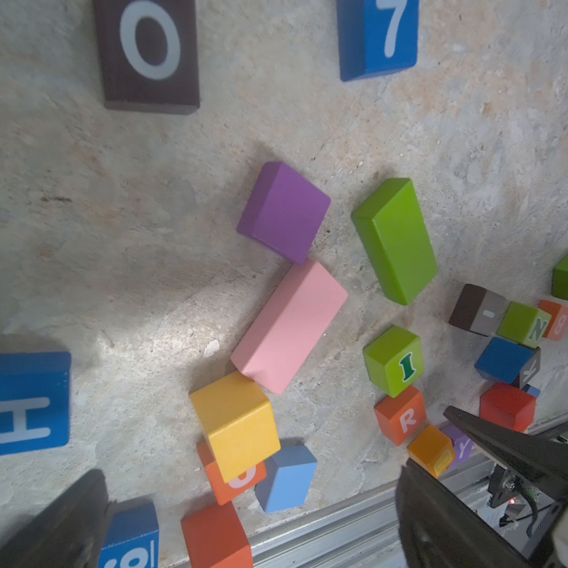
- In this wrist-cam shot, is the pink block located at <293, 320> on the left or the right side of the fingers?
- Right.
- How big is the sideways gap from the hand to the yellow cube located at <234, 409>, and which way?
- Left 0.9 centimeters.
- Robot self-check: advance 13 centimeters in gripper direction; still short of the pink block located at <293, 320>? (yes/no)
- No.
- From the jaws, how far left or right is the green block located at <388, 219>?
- Right 6.5 centimeters.
